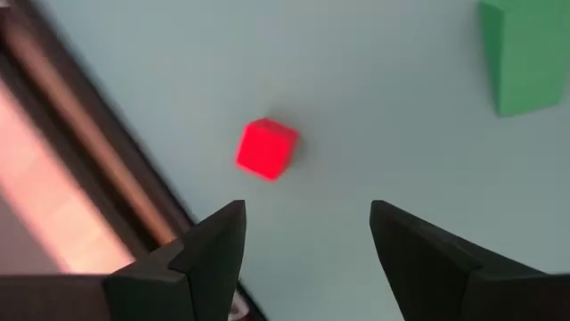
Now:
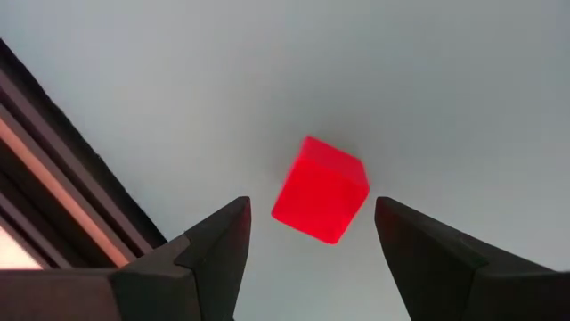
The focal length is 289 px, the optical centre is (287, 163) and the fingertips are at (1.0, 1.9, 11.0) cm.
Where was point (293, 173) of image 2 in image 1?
[248, 136]
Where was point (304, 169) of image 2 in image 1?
[256, 135]
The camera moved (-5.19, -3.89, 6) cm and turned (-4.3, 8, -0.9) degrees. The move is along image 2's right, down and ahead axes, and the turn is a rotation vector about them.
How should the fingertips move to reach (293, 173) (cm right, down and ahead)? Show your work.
In image 1: (248, 136)
Lens distortion: small
With the camera's turn undone = (248, 136) rotated by (4.3, -8, 0.9) degrees = (206, 112)
Disparity in x = 206 - 293 = -87 px
Pixels from centre = 206 - 287 = -81 px
Depth = (focal length · move right - pixels from centre · move ahead) / disparity = (289 · (-5.19) - (-81) · 6) / (-87) = (-1499.91 - (-486)) / (-87) = -1013.91 / (-87) = 11.7 cm
Right of the camera = (x - centre x) · depth / focal length = (293 - 287) · 11.7 / 289 = 0.2 cm
Down from the camera = (y - centre y) · depth / focal length = (173 - 163) · 11.7 / 289 = 0.4 cm
From the fingertips = (right, down, depth) - fingertips = (0.2, 0.4, 11.7) - (1.0, 1.9, 11.0) = (-0.8, -1.5, 0.7) cm
Between the fingers? maybe
